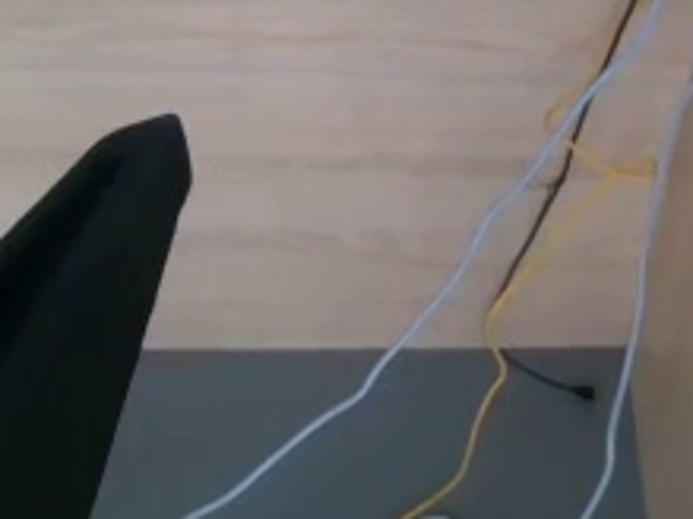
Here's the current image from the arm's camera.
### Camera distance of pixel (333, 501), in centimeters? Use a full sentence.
The estimated depth of pixel (333, 501) from the camera is 112.6cm.

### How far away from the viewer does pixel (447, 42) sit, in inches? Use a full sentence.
Pixel (447, 42) has a depth from the camera of 34.8in.

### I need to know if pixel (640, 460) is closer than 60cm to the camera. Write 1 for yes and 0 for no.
0

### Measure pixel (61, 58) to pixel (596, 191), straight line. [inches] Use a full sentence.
Pixel (61, 58) and pixel (596, 191) sit about 19.7in from each other.

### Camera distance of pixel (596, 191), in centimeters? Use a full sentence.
The depth of pixel (596, 191) is 99.7cm.

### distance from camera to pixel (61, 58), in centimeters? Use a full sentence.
Measured from the camera, pixel (61, 58) is 94.2cm away.

